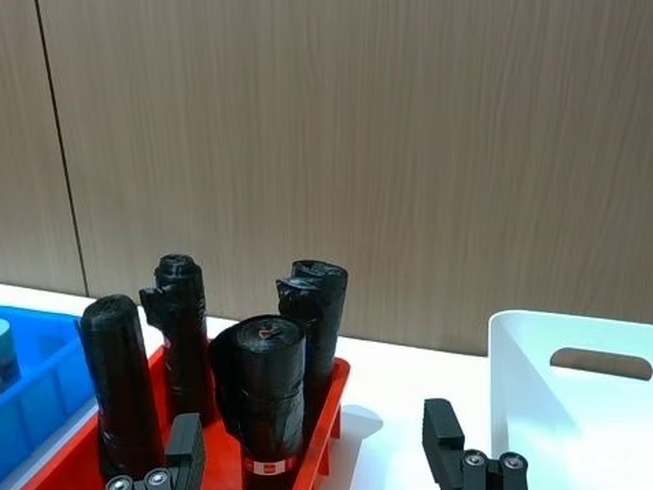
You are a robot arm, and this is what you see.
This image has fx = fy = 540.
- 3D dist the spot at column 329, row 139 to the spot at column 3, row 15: 16.9 inches.
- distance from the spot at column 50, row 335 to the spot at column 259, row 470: 12.6 inches.
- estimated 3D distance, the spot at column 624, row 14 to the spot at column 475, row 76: 5.1 inches.
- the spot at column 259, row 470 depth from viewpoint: 13.7 inches.
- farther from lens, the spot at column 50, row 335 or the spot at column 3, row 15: The spot at column 3, row 15.
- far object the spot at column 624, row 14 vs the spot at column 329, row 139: The spot at column 329, row 139.
